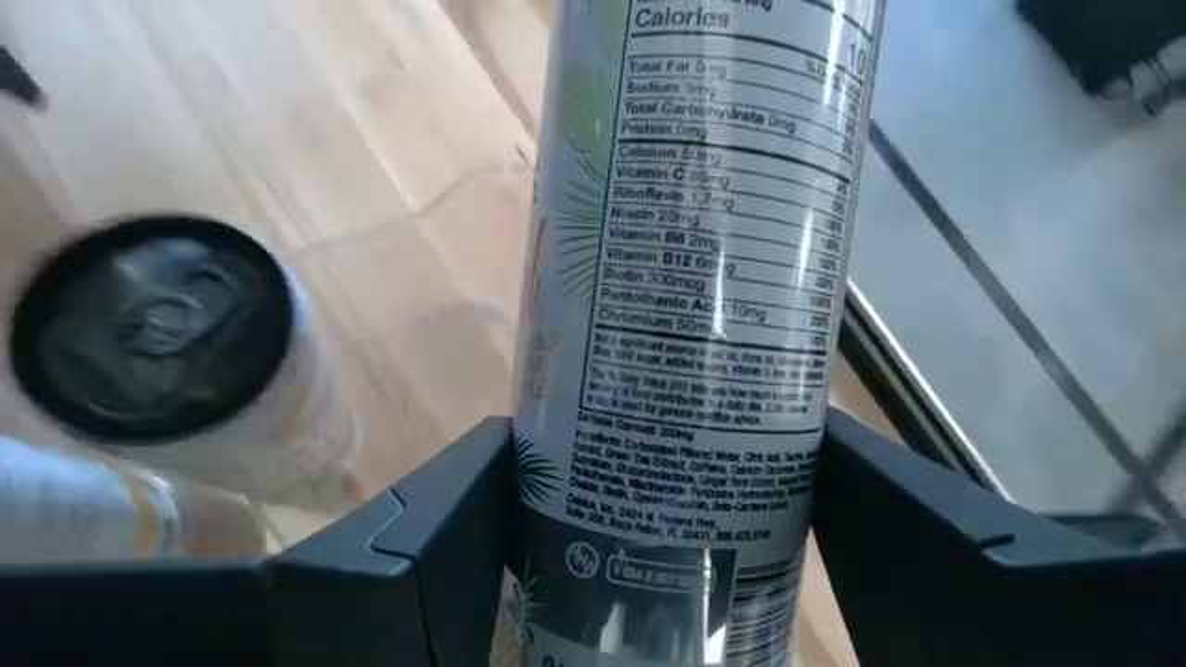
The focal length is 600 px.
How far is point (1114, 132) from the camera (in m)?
2.143
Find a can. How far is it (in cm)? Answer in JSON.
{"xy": [695, 278], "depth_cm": 8.4}
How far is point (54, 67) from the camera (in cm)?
29.6
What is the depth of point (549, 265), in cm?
9.1
